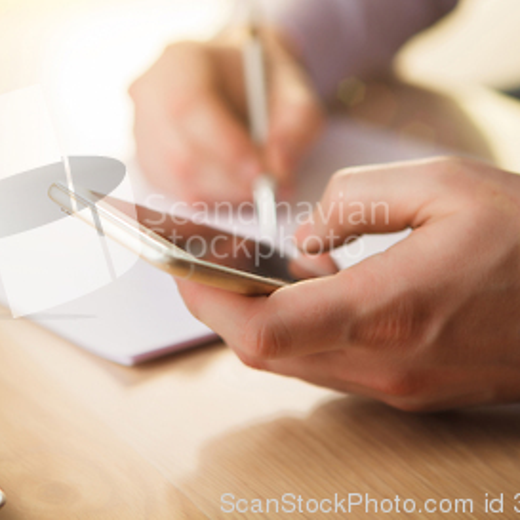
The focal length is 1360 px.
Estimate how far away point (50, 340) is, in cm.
62.6
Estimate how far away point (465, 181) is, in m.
0.56
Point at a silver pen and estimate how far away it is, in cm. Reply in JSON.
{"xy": [260, 130], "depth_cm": 81.2}
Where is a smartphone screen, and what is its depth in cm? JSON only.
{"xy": [216, 242], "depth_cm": 56.6}
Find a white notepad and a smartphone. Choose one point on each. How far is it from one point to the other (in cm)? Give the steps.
White notepad: at (138, 292), depth ≈ 64.3 cm
Smartphone: at (183, 244), depth ≈ 54.5 cm
Offset across the image ≈ 3.2 cm
Depth offset = 64.3 - 54.5 = 9.8 cm
Total distance = √(offset across the image² + depth offset²) = √(3.2² + 9.8²) = 10.3 cm
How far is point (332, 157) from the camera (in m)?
0.81
